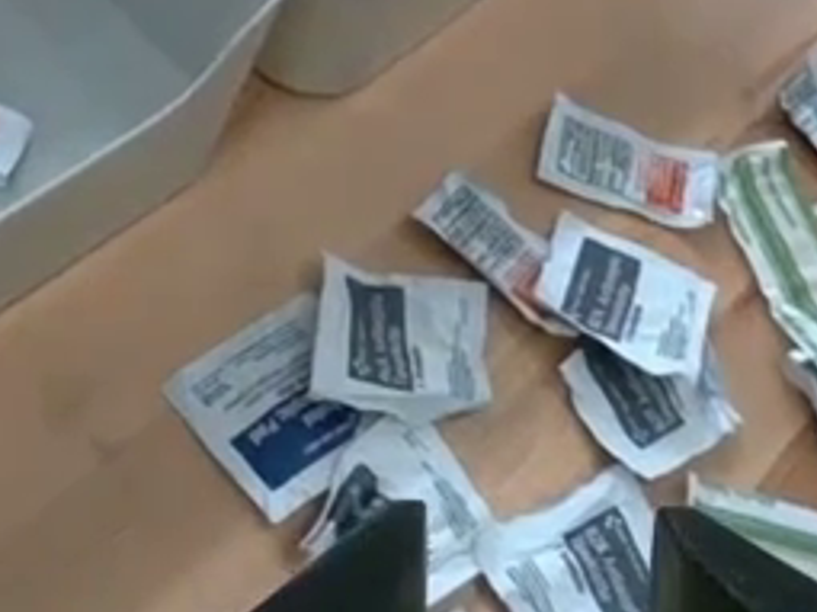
Query: Is a left pan the correct fix for the white sachet at column 616, row 286 being off-centre?
Result: no
Query: Of the two upright gridlines in a rule-of-thirds overlay, which one, left or right, is closer to the white sachet at column 616, row 286?
Result: right
